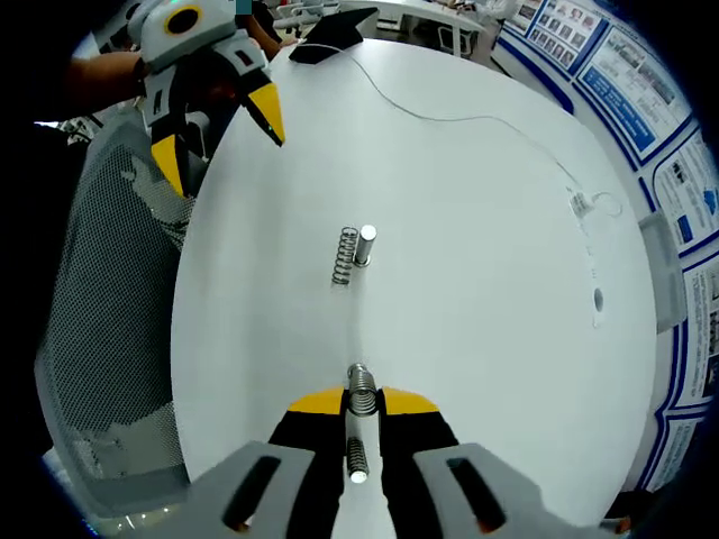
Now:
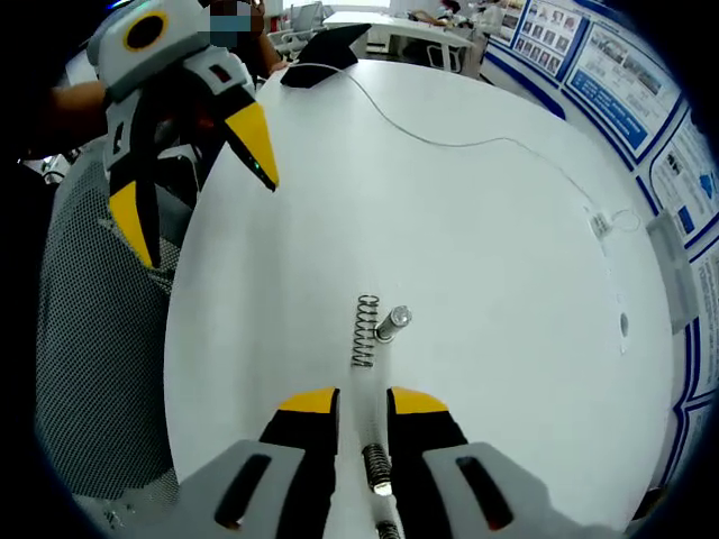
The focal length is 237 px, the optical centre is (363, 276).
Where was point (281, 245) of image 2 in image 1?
[284, 190]
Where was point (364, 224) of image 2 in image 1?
[353, 176]
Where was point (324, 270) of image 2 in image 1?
[317, 209]
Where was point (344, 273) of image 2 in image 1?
[333, 212]
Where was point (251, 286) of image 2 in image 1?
[257, 221]
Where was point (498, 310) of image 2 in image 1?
[463, 253]
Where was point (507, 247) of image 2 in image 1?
[477, 205]
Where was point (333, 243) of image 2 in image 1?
[326, 189]
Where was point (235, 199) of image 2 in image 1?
[247, 155]
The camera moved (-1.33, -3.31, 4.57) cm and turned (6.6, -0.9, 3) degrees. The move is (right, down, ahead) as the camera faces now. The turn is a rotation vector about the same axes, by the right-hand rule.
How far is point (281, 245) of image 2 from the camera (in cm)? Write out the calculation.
Same point in image 1: (284, 190)
Lens distortion: too large to triangulate
Estimated depth ≈ 19.7 cm
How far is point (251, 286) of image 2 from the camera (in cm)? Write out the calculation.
Same point in image 1: (257, 221)
Lens distortion: too large to triangulate
Estimated depth ≈ 18.1 cm
